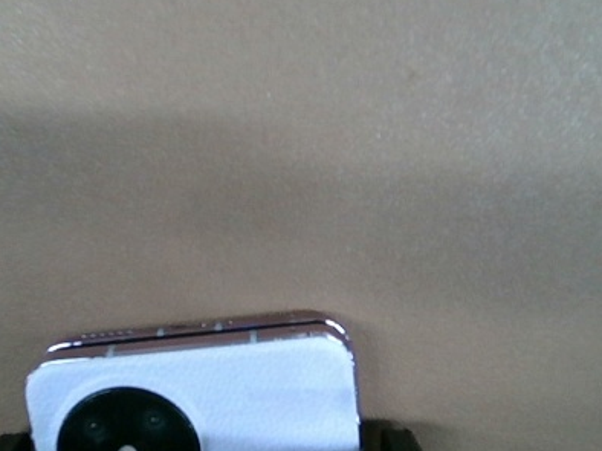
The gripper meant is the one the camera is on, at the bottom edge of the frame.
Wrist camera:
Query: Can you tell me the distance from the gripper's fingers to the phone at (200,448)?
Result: 3.9 centimeters
